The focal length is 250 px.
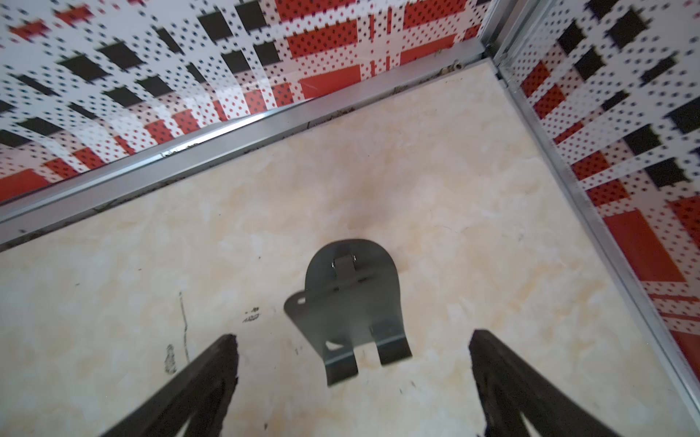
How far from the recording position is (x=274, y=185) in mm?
239

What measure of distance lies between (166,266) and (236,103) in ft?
0.557

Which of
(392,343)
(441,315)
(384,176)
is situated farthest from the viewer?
(384,176)

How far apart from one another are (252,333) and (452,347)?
0.556 feet

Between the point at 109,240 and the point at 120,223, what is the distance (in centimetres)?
1.7

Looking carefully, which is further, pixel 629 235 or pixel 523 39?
pixel 523 39

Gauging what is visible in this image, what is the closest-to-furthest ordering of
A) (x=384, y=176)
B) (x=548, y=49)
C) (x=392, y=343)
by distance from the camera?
(x=392, y=343) < (x=384, y=176) < (x=548, y=49)

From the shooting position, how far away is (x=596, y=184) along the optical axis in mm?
259

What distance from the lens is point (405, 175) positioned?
0.774 feet

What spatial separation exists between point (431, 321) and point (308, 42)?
265mm

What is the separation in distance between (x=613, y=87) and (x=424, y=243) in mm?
211

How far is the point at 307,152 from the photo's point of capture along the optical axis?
24.5 cm

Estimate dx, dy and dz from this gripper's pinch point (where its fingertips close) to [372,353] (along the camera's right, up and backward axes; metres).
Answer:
(0.016, -0.059, -0.110)

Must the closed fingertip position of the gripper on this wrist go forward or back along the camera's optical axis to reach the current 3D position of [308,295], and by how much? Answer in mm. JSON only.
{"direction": "forward", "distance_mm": 23}

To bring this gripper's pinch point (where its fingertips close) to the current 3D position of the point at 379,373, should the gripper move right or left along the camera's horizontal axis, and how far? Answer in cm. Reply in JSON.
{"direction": "right", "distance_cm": 2.2}

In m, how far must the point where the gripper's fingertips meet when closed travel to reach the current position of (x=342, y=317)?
0.041

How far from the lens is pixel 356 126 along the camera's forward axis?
0.249m

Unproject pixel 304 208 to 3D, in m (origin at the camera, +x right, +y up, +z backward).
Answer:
(-0.047, 0.005, -0.233)

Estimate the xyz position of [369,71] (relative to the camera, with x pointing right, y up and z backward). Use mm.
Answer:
(17, 151, -279)

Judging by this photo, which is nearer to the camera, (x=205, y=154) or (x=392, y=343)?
(x=392, y=343)

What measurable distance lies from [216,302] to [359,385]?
0.140 metres

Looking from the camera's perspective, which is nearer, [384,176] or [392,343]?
[392,343]

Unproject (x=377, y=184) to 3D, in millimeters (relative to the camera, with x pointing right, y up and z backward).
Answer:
(22, 26, -235)

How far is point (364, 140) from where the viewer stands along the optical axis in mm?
245

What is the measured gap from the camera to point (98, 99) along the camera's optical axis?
223mm

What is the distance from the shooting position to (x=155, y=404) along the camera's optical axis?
63 mm

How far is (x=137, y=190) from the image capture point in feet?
0.852
